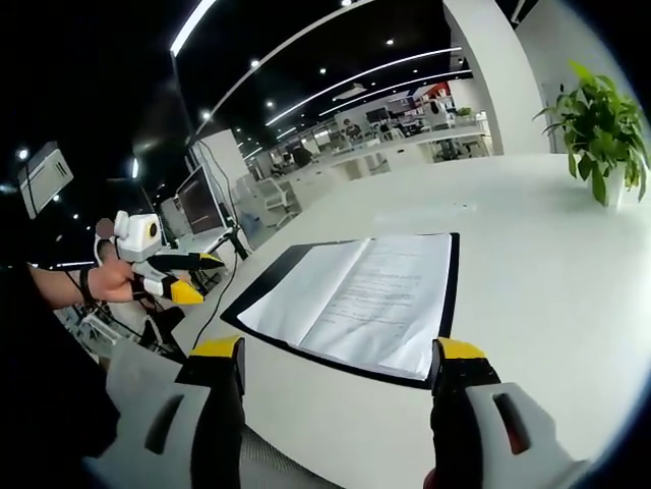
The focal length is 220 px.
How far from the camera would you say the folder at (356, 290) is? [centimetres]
35.5
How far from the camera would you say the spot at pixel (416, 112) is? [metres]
3.967
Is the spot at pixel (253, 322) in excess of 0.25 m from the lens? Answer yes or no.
Yes
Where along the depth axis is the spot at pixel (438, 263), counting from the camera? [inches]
13.2
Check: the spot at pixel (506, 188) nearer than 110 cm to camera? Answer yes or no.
Yes
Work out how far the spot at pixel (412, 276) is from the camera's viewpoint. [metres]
0.332
